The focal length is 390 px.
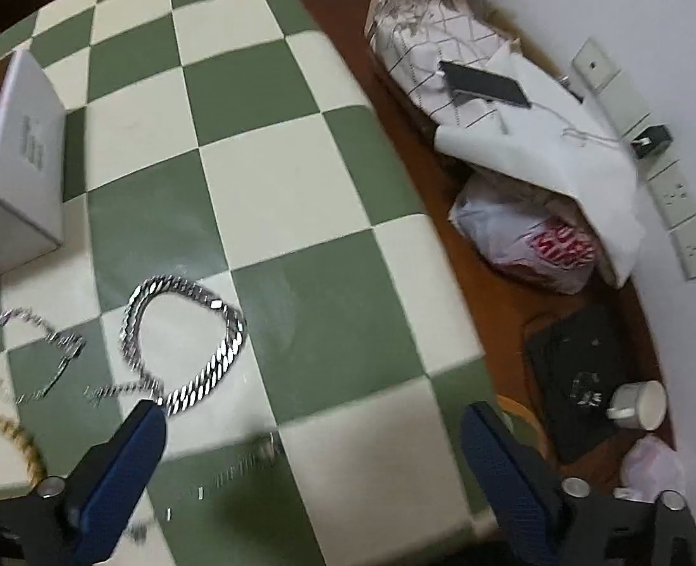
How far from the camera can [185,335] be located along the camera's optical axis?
0.176 m

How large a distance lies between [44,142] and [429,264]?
235 mm

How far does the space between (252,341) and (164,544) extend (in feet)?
0.381

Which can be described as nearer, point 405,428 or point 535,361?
point 405,428

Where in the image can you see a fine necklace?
[226, 473]

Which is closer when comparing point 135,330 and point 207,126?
point 135,330

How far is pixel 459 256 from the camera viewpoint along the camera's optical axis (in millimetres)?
672

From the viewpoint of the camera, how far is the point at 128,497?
7.2cm

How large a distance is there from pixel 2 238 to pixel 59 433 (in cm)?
11.0

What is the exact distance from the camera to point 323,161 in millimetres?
207

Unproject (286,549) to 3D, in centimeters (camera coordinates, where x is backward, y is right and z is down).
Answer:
(-15.2, -2.6, 12.6)

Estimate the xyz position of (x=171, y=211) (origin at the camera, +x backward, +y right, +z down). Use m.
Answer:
(-0.192, -0.094, -0.039)

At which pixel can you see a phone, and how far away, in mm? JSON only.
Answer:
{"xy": [486, 85], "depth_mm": 541}

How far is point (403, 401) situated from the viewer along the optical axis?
177 mm

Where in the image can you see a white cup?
[642, 406]

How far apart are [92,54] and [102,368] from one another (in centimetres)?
24.9

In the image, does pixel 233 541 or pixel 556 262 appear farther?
pixel 556 262

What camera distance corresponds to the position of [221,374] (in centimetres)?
17.3

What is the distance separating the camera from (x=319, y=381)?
0.578ft

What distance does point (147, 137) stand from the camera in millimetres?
204

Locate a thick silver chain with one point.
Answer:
[183, 336]
